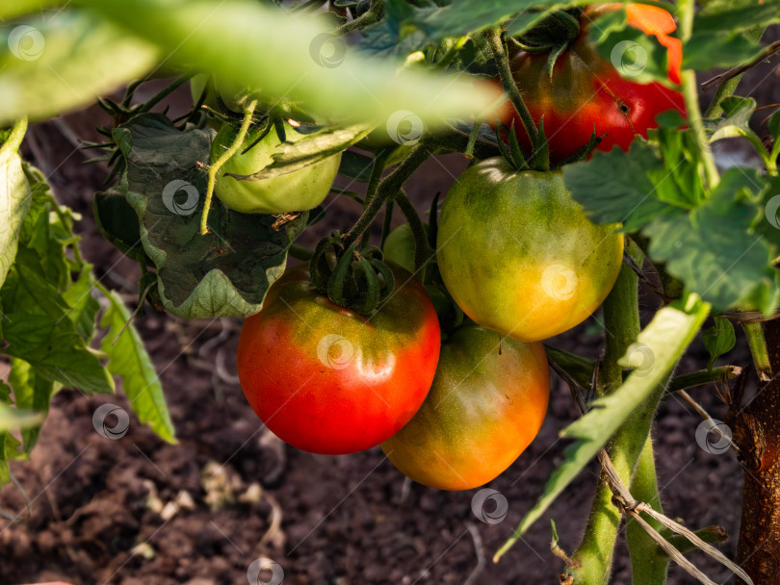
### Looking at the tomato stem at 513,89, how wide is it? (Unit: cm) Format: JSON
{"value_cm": 0.4}

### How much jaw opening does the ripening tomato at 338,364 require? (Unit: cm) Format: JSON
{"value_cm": 7.1}

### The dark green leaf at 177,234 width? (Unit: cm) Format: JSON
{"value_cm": 5.9}

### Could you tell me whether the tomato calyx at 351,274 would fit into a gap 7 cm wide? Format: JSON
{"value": true}

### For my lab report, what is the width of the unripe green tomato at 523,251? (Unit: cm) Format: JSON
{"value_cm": 6.3}

